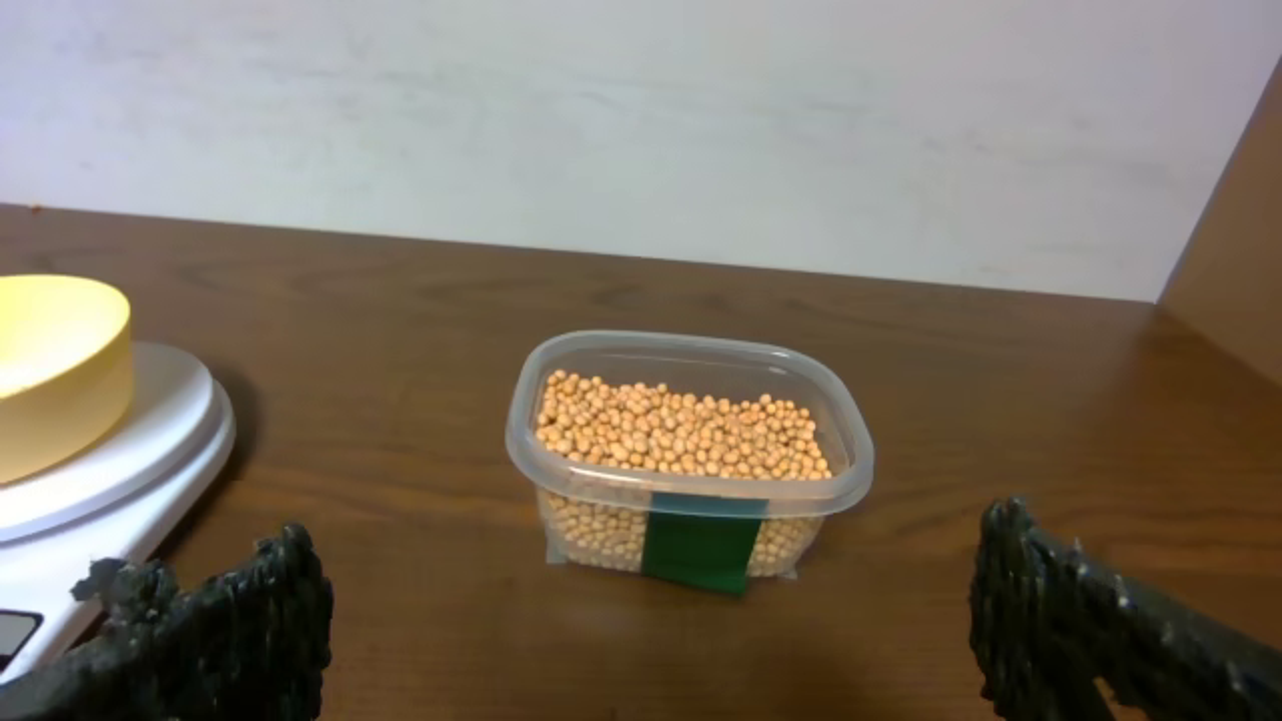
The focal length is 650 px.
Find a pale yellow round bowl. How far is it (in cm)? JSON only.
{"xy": [65, 313], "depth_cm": 31.1}
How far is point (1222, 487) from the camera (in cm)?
40.0
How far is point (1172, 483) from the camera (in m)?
0.40
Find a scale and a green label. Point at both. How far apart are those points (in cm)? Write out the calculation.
Scale: pixel (95, 509), depth ≈ 26.4 cm
Green label: pixel (696, 553), depth ≈ 28.1 cm
Difference in the image plane ≈ 24.9 cm
Depth difference = 28.1 - 26.4 = 1.7 cm
Total distance = sqrt(difference in the image plane^2 + depth difference^2) = sqrt(24.9^2 + 1.7^2) = 25.0 cm
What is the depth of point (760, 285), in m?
0.59
